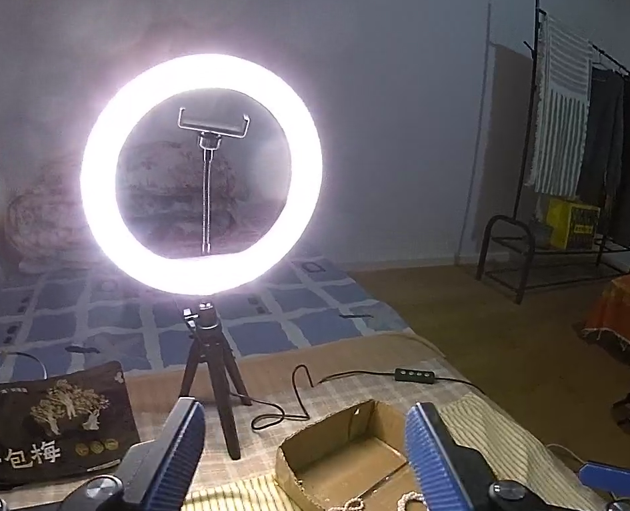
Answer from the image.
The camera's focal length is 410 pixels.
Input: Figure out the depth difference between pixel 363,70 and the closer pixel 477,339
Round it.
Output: 26 centimeters
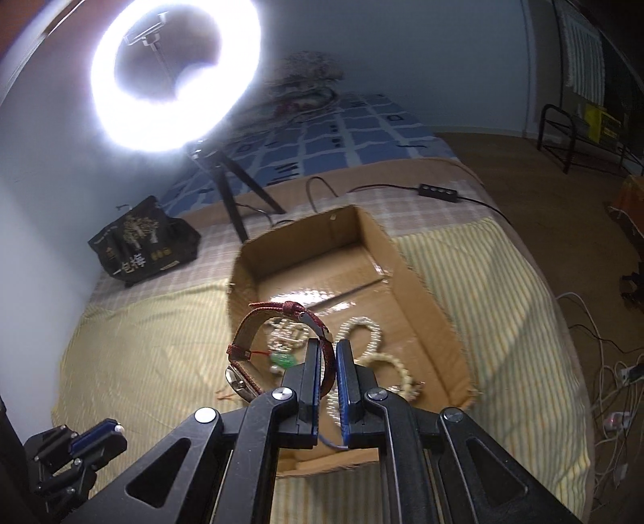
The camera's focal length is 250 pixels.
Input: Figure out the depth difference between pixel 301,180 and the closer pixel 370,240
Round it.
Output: 20 centimeters
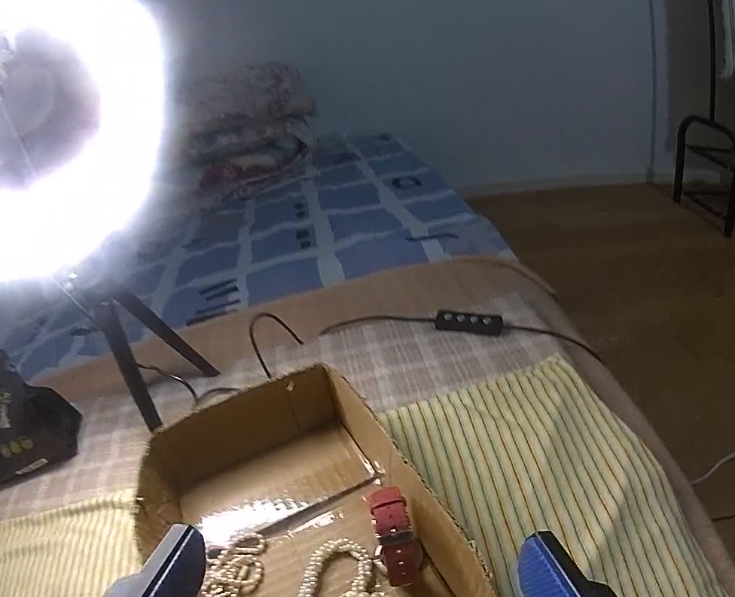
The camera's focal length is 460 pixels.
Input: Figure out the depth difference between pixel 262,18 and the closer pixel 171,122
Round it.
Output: 35 centimeters
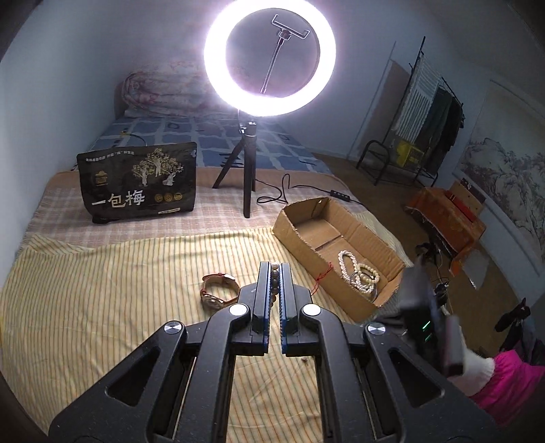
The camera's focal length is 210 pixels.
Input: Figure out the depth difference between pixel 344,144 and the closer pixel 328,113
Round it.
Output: 31 centimeters
